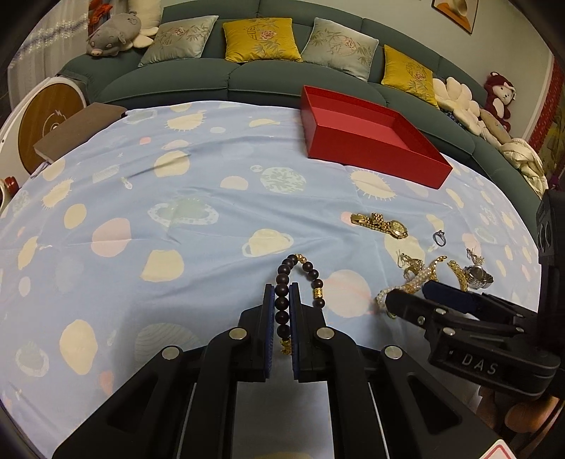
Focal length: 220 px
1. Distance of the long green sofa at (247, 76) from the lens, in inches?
28.2in.
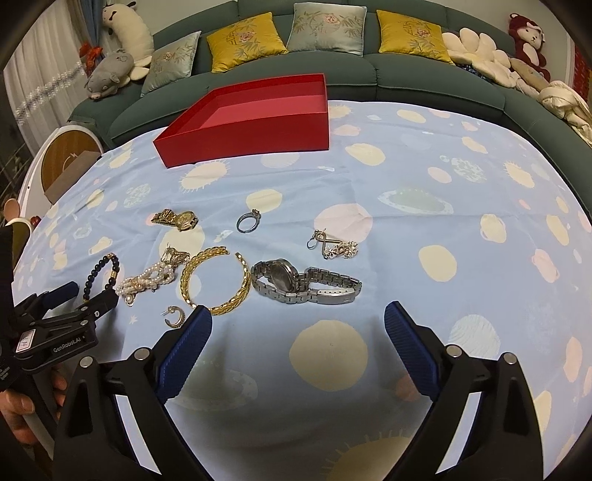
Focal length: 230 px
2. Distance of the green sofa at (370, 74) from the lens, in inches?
26.9in.
